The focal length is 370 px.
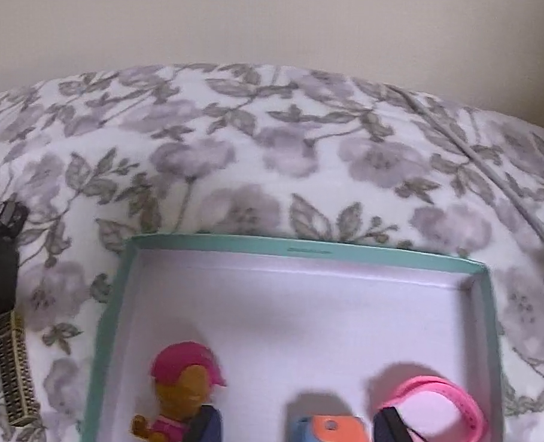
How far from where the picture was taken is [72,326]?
8.79 inches

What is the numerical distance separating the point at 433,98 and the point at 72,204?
364 millimetres

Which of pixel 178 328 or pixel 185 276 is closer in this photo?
pixel 178 328

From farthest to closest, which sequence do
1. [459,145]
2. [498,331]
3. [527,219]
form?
[459,145] → [527,219] → [498,331]

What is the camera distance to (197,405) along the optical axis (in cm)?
15.7

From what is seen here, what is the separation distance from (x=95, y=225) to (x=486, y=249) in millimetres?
304

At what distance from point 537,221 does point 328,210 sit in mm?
184

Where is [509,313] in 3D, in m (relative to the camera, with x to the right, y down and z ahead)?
(0.170, 0.057, 0.219)

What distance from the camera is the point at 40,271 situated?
0.822 ft

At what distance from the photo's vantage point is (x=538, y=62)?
1.018 ft

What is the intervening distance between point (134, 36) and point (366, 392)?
17.54 inches

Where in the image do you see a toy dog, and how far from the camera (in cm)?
(183, 393), 15.8 cm

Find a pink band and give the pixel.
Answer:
(437,411)

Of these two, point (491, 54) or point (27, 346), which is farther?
point (491, 54)

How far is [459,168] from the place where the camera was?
0.296 m

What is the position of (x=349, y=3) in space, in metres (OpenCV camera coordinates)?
(0.073, -0.233, 0.331)

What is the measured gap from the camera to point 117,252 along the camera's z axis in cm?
25.6

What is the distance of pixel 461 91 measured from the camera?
0.372 m

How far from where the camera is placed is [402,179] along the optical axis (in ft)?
0.939

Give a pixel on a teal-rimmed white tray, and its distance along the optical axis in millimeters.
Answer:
(491, 315), 190 millimeters
